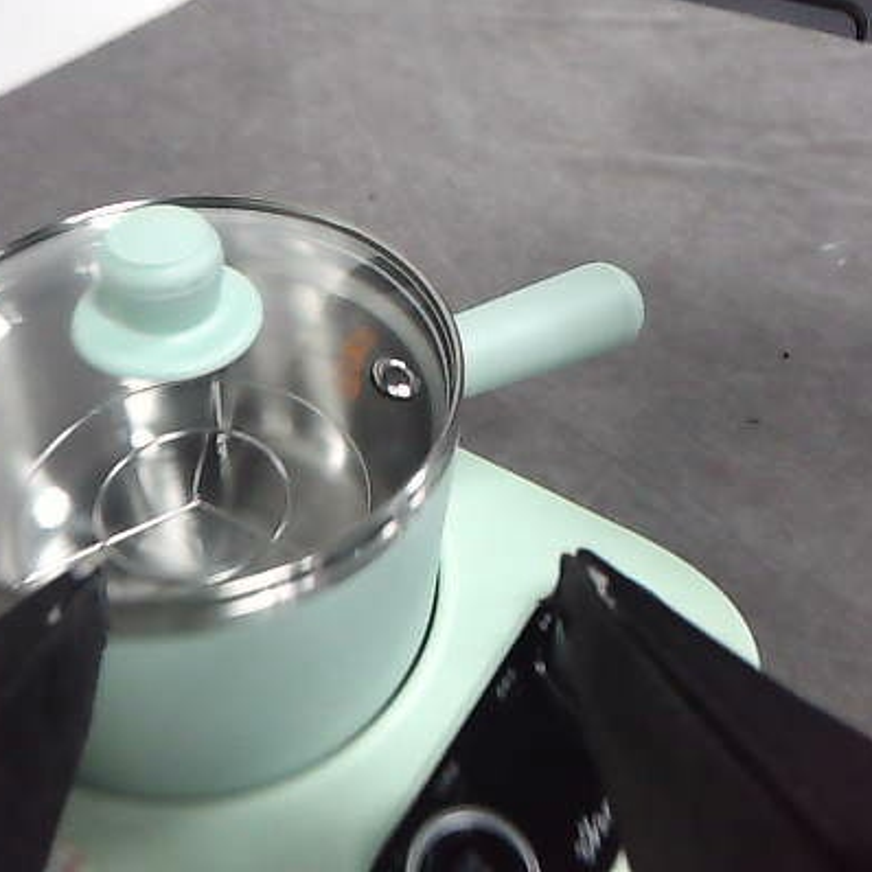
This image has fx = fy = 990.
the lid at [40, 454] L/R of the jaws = left
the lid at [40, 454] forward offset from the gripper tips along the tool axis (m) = 0.171
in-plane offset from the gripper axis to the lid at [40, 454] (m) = left by 0.092 and down by 0.068
